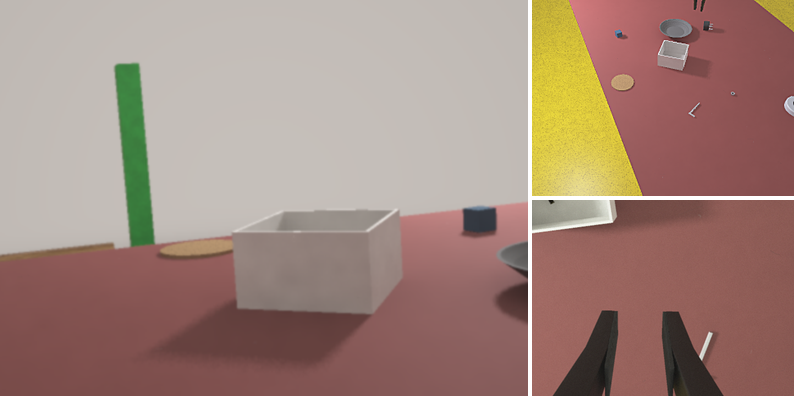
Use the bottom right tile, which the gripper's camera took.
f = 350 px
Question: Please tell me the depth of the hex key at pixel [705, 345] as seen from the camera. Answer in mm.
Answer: About 452 millimetres.

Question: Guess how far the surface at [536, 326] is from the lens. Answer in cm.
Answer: The surface at [536, 326] sits about 43.7 centimetres away.

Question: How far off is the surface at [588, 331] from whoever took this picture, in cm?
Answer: Maybe 44.3 centimetres.

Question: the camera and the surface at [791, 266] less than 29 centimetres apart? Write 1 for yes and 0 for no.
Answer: 0

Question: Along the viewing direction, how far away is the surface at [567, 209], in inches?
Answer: Depth: 15.4 inches.

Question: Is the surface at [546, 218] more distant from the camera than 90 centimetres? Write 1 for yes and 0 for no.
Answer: 0

